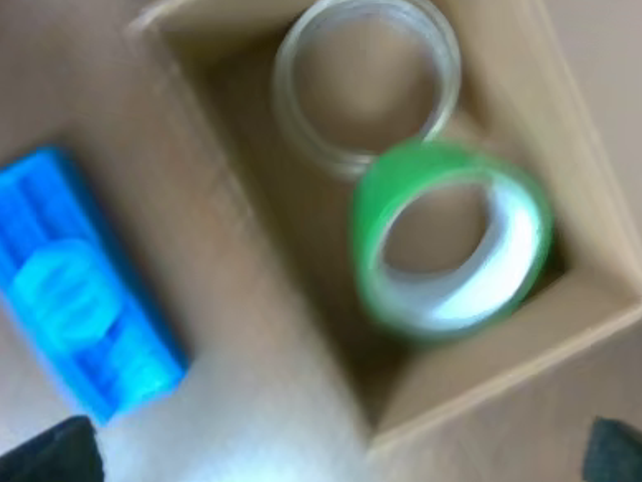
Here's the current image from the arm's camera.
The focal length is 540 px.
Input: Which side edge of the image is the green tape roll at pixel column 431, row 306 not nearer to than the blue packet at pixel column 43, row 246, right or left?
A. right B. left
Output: B
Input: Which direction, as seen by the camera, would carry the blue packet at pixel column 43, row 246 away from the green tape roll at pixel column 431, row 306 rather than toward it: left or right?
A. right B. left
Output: B
